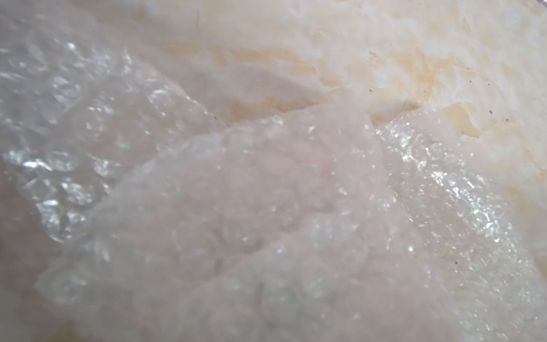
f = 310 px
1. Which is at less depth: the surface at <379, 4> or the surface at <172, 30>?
surface at <172, 30>
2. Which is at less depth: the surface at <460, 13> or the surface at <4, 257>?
surface at <4, 257>
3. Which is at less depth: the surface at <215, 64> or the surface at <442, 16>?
surface at <215, 64>
